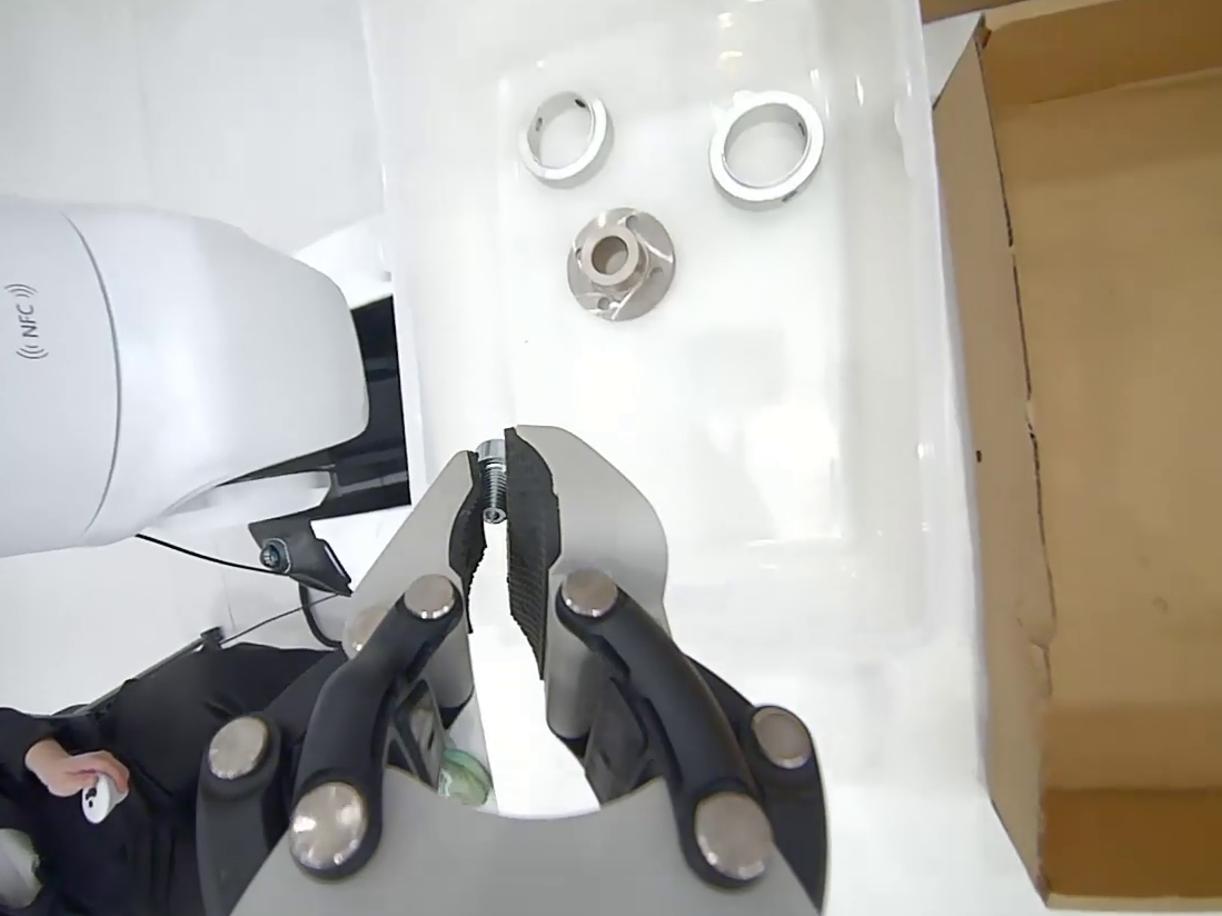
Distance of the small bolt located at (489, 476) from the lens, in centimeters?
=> approximately 12.7 centimeters
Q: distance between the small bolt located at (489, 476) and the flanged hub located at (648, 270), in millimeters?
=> approximately 178 millimeters
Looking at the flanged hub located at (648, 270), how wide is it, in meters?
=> approximately 0.055 meters
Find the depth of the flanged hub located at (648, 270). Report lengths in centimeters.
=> approximately 25.9 centimeters
